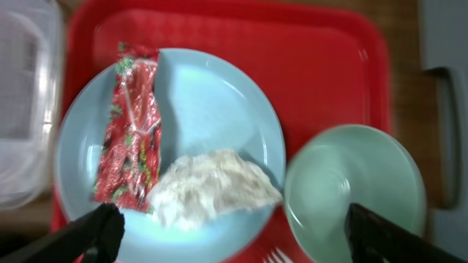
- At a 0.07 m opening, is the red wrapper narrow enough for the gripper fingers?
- yes
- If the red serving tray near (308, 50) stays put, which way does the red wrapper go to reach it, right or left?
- right
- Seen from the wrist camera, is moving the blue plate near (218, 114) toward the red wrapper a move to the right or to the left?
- left
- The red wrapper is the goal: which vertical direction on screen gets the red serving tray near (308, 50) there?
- down
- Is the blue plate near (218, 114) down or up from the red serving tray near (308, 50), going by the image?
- down
